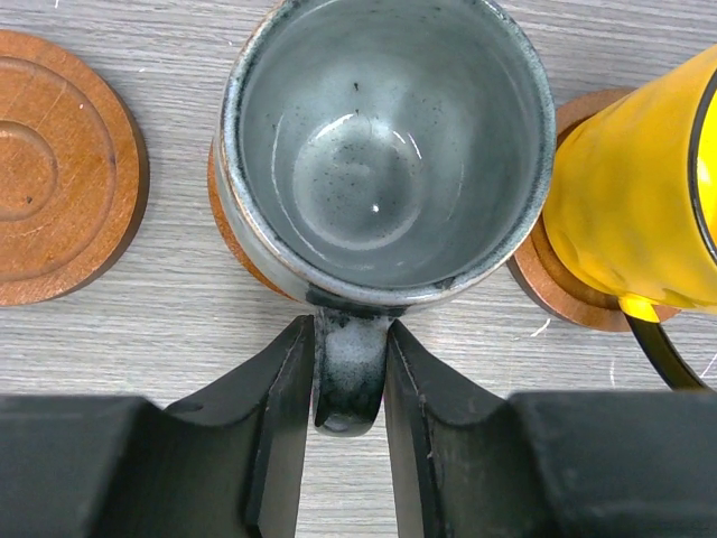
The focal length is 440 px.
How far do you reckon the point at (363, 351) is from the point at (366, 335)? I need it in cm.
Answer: 0.4
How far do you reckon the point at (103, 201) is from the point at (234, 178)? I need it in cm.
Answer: 11.2
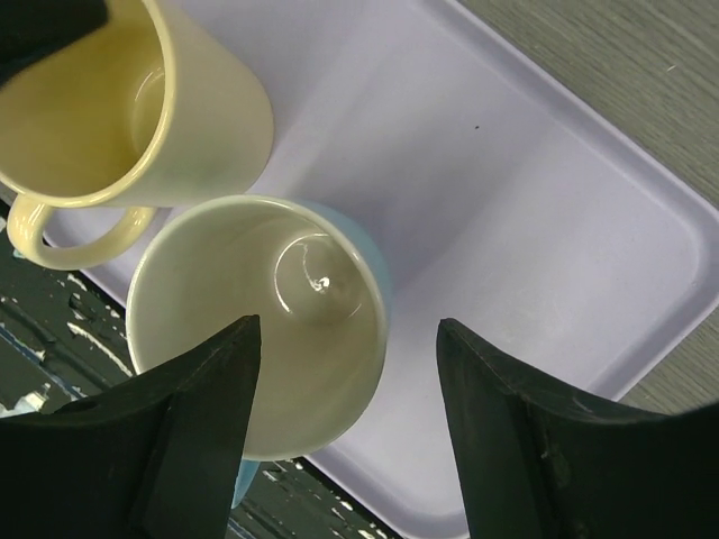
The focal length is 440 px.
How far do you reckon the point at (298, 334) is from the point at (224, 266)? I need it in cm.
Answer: 5.9
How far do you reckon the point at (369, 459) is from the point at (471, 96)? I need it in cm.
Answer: 19.8
